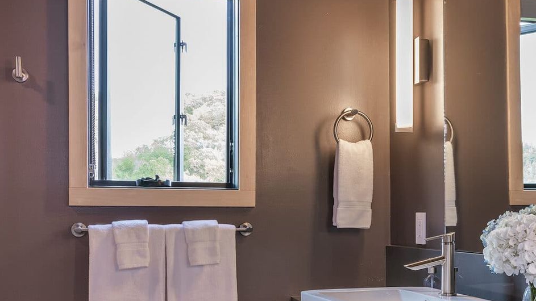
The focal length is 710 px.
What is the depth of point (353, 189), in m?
2.766
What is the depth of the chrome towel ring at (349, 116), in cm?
285.0
